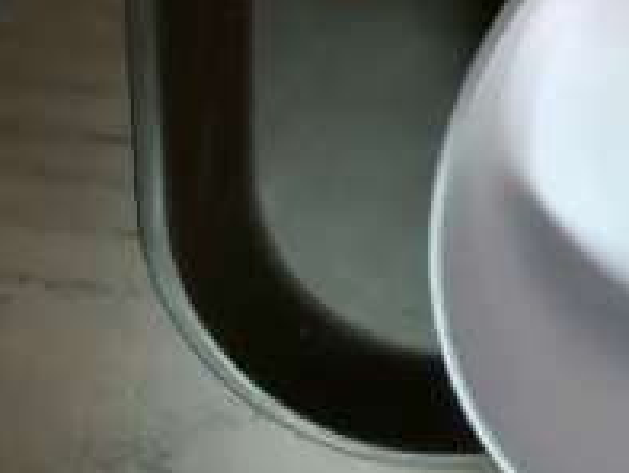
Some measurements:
1. From the camera's point of view, which is nearer: pixel (451, 292) or pixel (585, 1)?
Pixel (451, 292), it seems.
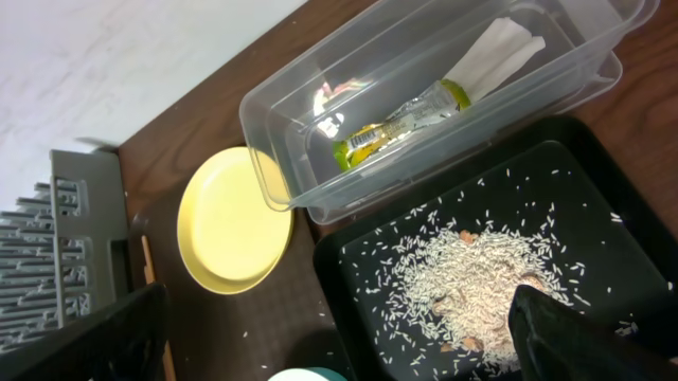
2. From the camera's point of view, which is nearer: pixel (201, 83) or pixel (264, 279)?
Pixel (264, 279), it seems.
